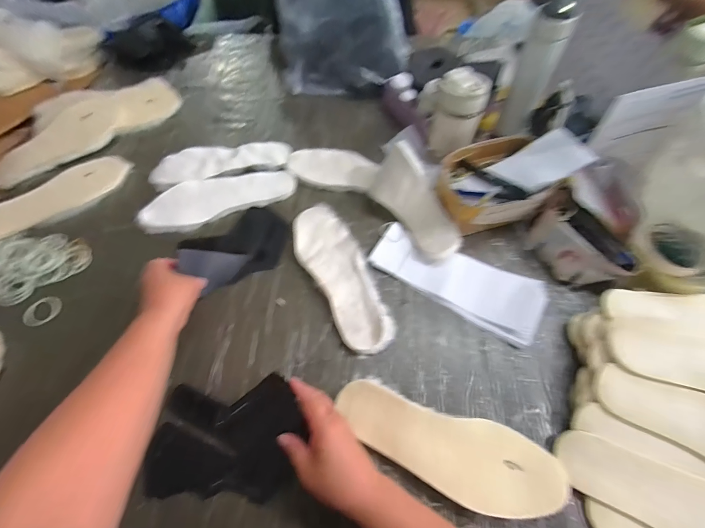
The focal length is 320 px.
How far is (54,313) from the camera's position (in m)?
0.489

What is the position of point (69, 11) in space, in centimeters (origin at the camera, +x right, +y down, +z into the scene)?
(-76.6, -68.5, 86.9)

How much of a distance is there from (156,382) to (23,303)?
33.3 cm

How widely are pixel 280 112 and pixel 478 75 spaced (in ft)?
1.425

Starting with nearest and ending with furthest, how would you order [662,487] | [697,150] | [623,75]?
1. [662,487]
2. [697,150]
3. [623,75]

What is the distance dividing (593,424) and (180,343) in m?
0.553

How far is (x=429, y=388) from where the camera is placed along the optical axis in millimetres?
438

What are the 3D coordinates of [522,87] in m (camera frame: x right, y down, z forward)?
(0.318, -0.331, 0.601)

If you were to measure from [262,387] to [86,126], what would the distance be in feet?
2.156

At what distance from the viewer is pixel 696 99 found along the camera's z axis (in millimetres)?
457

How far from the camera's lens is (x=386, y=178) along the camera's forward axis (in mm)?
558

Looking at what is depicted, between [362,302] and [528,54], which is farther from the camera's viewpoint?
[528,54]

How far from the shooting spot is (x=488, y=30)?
1.158 metres

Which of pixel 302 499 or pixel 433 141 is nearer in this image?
pixel 302 499

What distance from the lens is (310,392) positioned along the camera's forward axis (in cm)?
37.7

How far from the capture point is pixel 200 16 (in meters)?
1.183

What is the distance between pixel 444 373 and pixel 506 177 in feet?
1.076

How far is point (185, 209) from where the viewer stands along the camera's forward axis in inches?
22.65

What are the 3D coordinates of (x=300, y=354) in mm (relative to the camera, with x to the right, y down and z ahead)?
(-76, 130, 463)

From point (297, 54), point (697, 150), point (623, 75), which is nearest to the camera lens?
point (697, 150)

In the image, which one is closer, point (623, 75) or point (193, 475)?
point (193, 475)

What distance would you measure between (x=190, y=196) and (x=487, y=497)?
2.078 feet

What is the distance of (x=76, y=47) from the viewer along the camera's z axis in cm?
77.2
